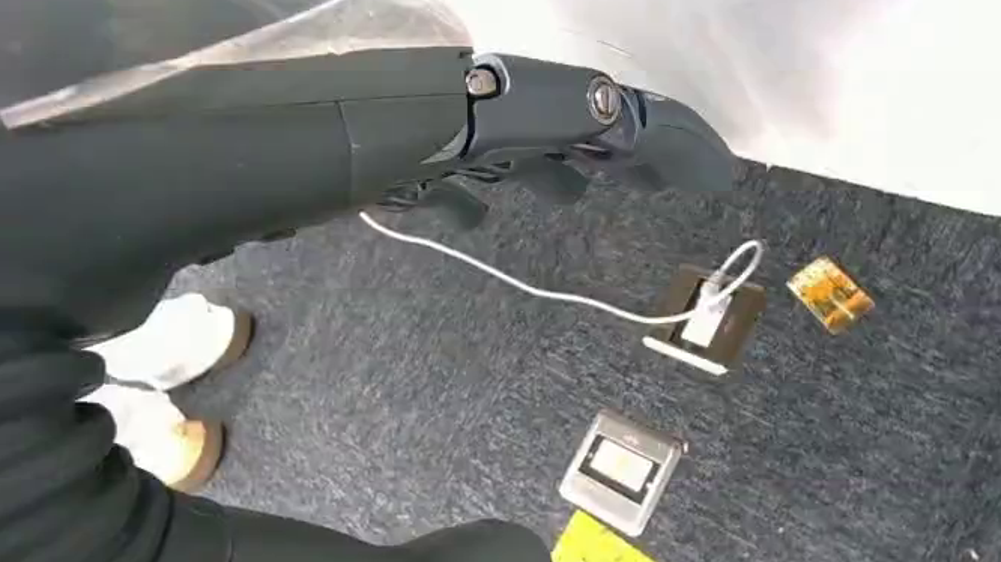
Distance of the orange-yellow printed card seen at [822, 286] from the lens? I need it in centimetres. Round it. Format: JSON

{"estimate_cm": 60}

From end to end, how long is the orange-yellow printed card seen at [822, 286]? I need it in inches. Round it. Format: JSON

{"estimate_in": 3}

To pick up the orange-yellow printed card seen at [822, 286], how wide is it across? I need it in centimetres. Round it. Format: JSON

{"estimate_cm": 4}

